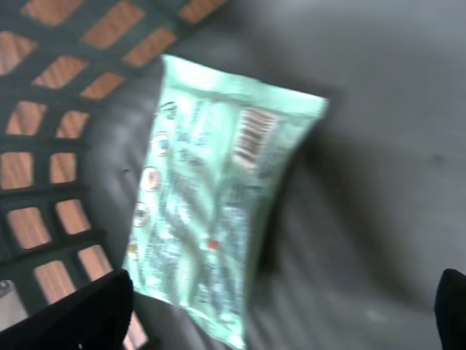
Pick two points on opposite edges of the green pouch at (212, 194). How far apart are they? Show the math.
True span ≈ 12.1 cm
Endpoints: (181, 307), (245, 77)
Span in pixels = √((245 − 181)² + (307 − 77)²) = 239 px
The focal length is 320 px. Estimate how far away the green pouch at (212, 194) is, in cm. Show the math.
Distance = focal length × true span ÷ span in pixels = 320 × 12.1 ÷ 239 = 16.2 cm
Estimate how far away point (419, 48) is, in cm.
15.0
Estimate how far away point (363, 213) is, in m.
0.160
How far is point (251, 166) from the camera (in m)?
0.151
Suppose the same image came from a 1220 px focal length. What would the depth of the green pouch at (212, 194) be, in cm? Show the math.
Distance = focal length × true span ÷ span in pixels = 1220 × 12.1 ÷ 239 = 61.8 cm
